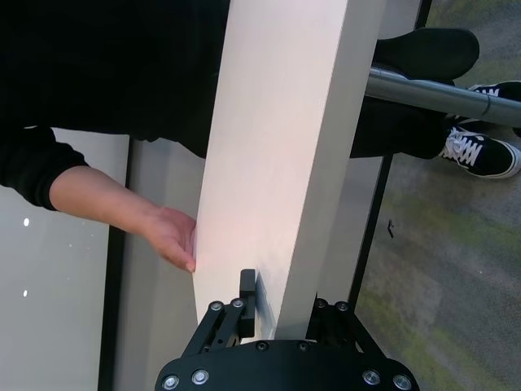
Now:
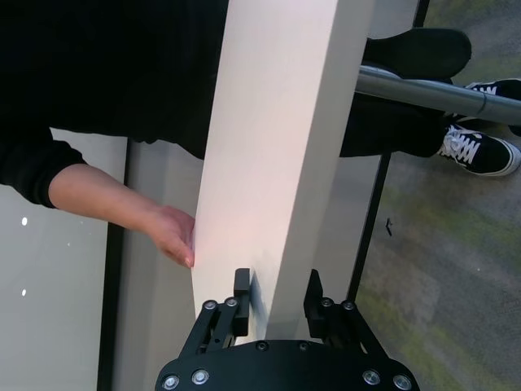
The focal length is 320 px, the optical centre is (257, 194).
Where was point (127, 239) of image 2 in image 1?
[128, 242]
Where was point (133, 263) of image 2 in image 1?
[134, 265]
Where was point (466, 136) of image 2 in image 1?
[468, 138]
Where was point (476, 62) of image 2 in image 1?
[479, 64]
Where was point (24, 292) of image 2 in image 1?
[25, 293]
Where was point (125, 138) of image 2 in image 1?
[127, 138]
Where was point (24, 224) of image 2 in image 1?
[25, 225]
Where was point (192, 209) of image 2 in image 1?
[193, 211]
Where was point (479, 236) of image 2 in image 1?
[482, 239]
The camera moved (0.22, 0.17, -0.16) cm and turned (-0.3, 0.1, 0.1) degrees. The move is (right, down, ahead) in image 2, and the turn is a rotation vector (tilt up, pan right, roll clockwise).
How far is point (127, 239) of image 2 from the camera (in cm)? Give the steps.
Match in image 1: (128, 242)
Lens distortion: small
Without the rotation = (128, 242) rotated by (0.3, -0.1, -0.1) degrees = (128, 241)
Shift in y = 241 - 239 = 2 px, too small to triangulate
Estimated depth ~ 125.4 cm
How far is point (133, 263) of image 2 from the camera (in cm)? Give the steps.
Match in image 1: (134, 265)
Lens distortion: small
Without the rotation = (134, 265) rotated by (0.3, -0.1, -0.1) degrees = (134, 264)
Shift in x = 134 - 133 = 1 px, too small to triangulate
Estimated depth ~ 128.0 cm
